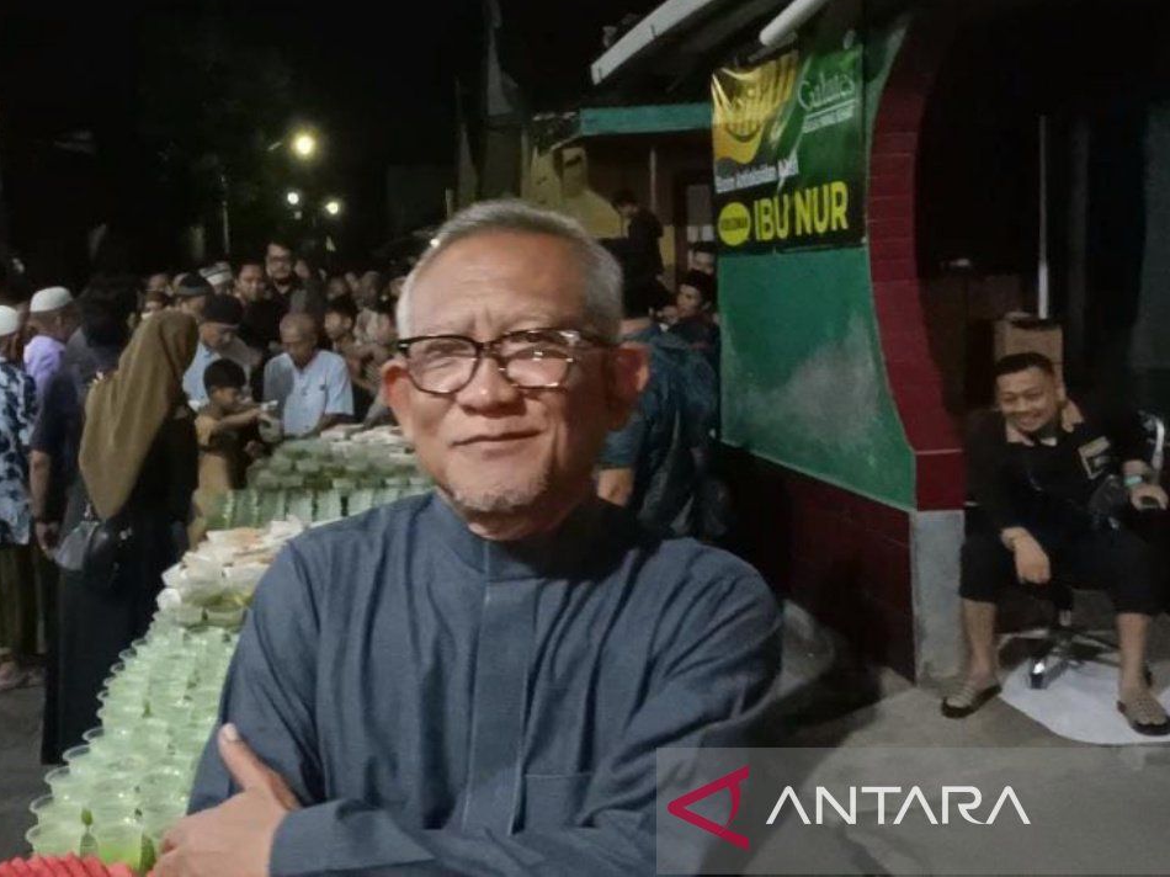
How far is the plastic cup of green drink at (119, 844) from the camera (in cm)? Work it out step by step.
Edge pixels: (94, 843), (145, 844)
Real size: about 7.3 cm
Size in the image = sqrt((145 - 94)^2 + (844 - 843)^2) = 51 px
Focal length: about 1280 px
Distance = focal length * real size / size in the image = 1280 * 7.3 / 51 = 183.2 cm
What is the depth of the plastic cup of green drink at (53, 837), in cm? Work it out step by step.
Edge pixels: (27, 837), (84, 835)
Real size: about 8.4 cm
Size in the image = sqrt((84 - 27)^2 + (837 - 835)^2) = 57 px
Distance = focal length * real size / size in the image = 1280 * 8.4 / 57 = 188.6 cm
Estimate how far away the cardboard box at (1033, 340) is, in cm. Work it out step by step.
Edge pixels: (993, 331), (1063, 351)
Real size: about 31.9 cm
Size in the image = sqrt((1063 - 993)^2 + (351 - 331)^2) = 73 px
Distance = focal length * real size / size in the image = 1280 * 31.9 / 73 = 559.3 cm
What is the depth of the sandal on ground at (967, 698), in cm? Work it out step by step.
Edge pixels: (941, 711), (1001, 688)
Real size: about 21.6 cm
Size in the image = sqrt((1001 - 941)^2 + (711 - 688)^2) = 64 px
Distance = focal length * real size / size in the image = 1280 * 21.6 / 64 = 432.0 cm
